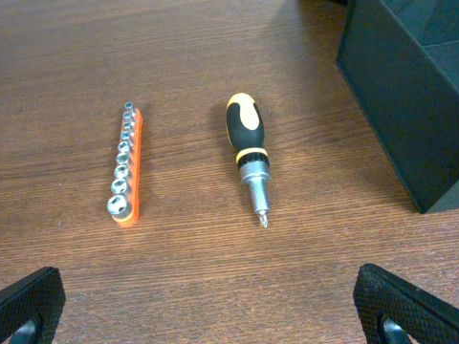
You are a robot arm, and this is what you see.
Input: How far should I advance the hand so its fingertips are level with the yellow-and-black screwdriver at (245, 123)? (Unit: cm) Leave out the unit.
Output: 16.8
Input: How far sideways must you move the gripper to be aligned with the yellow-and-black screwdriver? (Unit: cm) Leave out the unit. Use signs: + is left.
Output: -2.8
